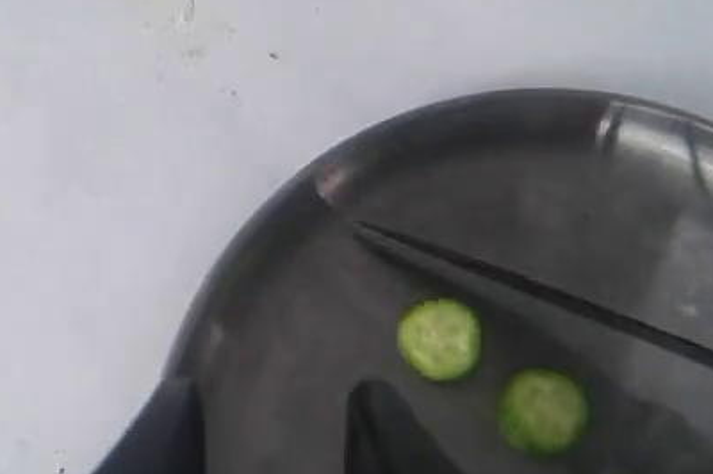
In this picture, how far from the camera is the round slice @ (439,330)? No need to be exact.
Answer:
0.26 meters.
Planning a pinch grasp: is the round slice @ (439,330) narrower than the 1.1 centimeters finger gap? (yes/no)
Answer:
No.
